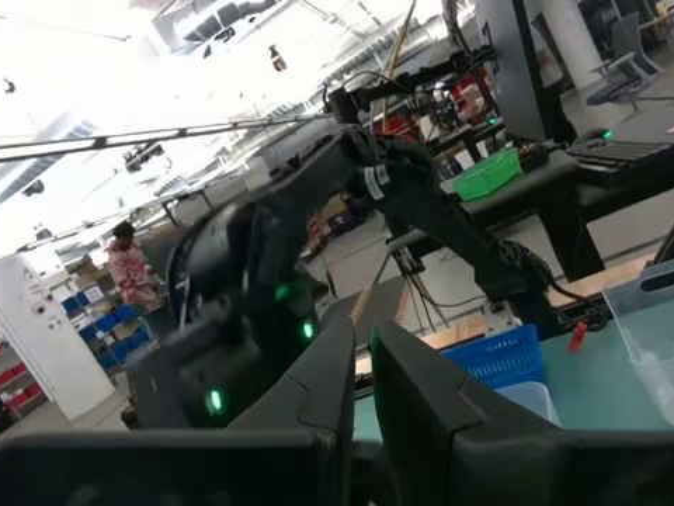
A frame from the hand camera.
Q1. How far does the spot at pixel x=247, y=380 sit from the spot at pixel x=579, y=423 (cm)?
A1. 42.2

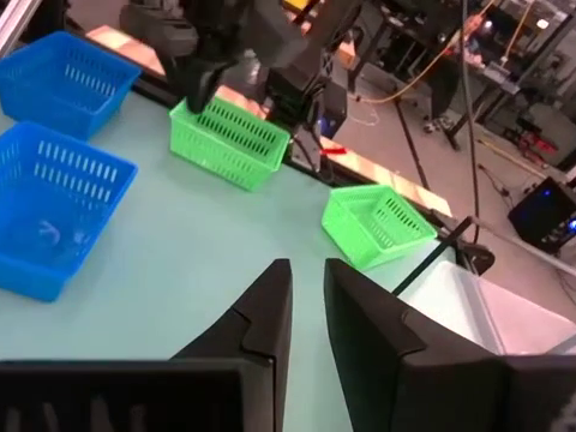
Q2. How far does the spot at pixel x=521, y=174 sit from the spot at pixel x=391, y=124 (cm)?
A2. 189.4

